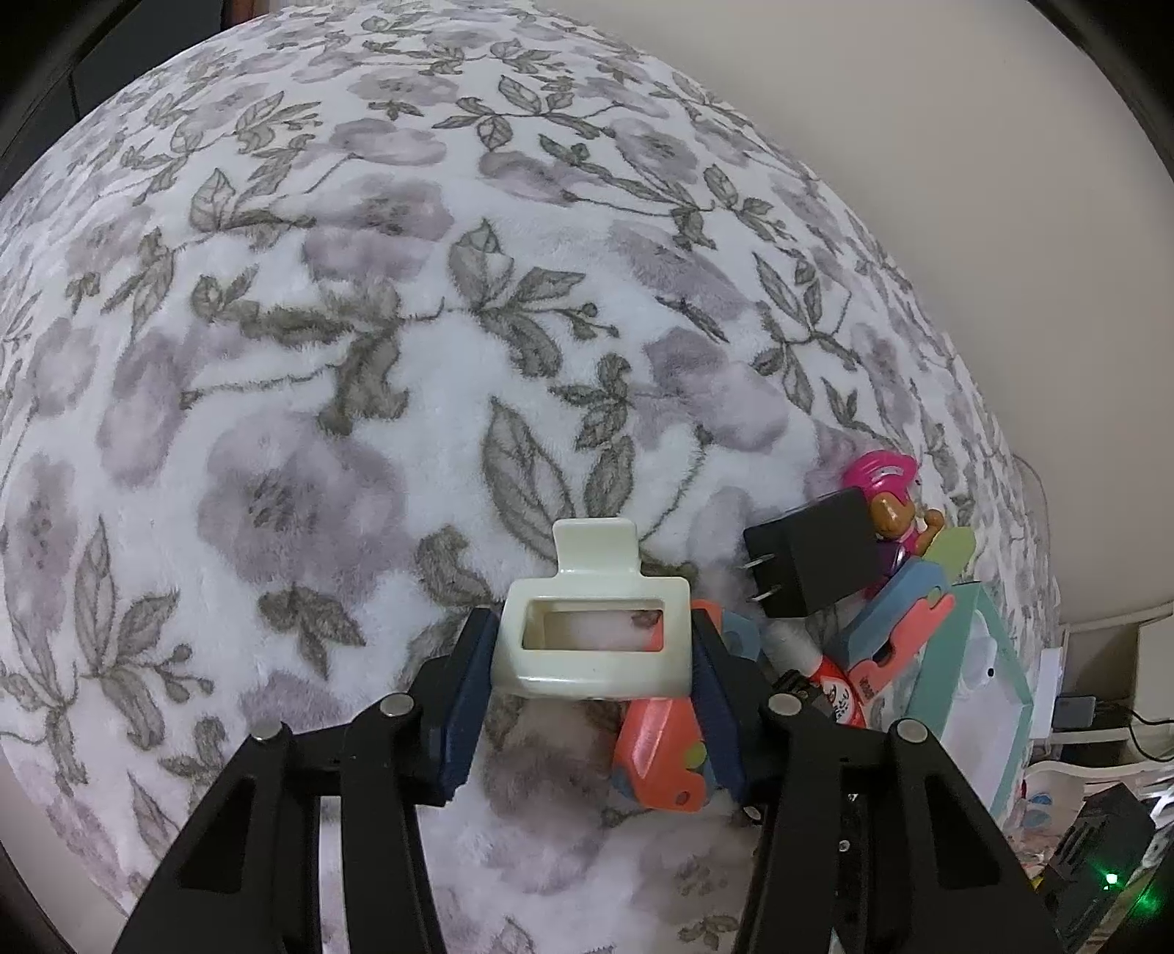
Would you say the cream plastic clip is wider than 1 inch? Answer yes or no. Yes
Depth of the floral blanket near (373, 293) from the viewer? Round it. In this image, the depth of the floral blanket is roughly 5 inches.
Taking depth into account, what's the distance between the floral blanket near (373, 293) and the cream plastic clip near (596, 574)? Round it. Measured point to point, the floral blanket near (373, 293) and the cream plastic clip near (596, 574) are 5 inches apart.
